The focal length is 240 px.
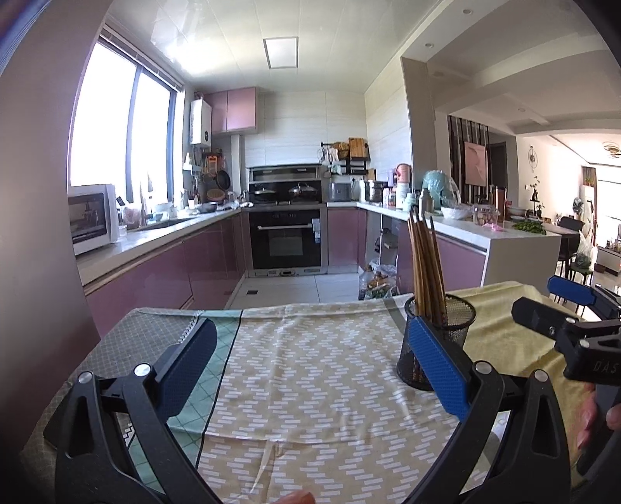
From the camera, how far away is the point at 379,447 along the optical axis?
159 millimetres

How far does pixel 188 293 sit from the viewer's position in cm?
110.9

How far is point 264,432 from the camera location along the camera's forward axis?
183 mm

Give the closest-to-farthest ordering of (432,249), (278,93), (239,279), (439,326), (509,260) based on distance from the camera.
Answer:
(439,326)
(432,249)
(509,260)
(239,279)
(278,93)

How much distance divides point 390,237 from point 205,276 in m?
1.356

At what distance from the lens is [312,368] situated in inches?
11.20

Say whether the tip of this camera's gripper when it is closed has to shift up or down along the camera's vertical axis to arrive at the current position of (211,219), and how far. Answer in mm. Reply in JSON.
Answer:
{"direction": "up", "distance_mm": 253}

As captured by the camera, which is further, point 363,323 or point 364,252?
point 364,252

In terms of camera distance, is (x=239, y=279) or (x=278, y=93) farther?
(x=278, y=93)

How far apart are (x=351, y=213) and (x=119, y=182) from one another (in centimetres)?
218.1

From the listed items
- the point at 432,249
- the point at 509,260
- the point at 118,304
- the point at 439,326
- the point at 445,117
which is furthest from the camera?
the point at 445,117

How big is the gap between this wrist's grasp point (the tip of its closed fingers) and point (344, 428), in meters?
0.157

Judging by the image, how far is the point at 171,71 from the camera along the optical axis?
1.484m

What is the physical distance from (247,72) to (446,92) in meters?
2.517

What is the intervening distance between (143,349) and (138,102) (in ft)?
6.830

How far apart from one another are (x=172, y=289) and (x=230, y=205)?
1.596m

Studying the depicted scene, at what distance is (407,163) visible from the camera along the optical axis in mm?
1835

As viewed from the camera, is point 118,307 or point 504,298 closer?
point 504,298

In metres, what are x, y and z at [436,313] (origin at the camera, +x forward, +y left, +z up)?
(0.252, -0.150, -0.075)

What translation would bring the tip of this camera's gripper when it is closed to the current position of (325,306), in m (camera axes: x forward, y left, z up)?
(0.301, -0.025, -0.066)

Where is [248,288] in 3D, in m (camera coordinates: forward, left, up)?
(2.301, 0.624, -0.368)

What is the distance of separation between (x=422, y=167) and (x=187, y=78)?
2.506 m

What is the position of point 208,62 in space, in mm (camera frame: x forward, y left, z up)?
(1568, 981, 1787)

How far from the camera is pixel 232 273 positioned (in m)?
2.077

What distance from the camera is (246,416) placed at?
20.2cm

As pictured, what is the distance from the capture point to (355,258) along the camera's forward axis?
262.2 centimetres

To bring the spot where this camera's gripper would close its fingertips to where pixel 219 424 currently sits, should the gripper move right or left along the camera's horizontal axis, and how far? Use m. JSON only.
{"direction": "left", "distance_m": 0.095}
